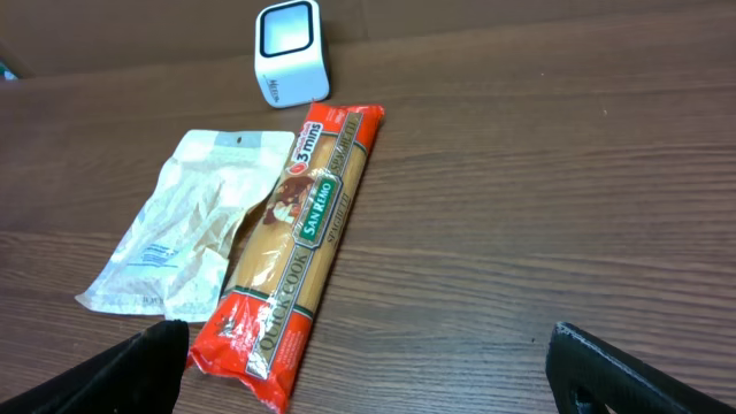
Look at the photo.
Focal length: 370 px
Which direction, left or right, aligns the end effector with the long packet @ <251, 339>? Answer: left
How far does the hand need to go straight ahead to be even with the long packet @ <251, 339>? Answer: about 12.8 centimeters
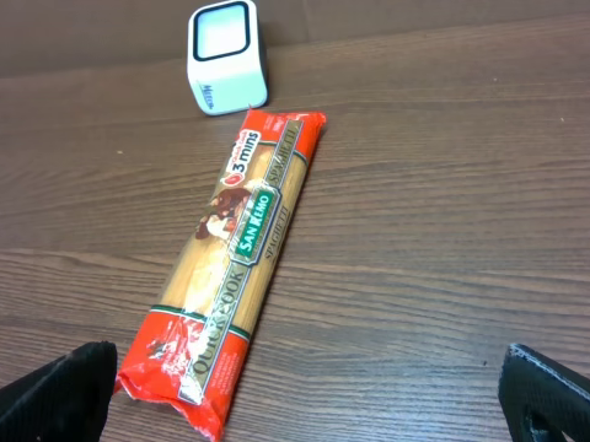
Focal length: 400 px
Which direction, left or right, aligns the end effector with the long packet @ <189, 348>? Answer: left
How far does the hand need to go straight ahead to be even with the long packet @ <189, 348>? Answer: about 13.7 centimeters
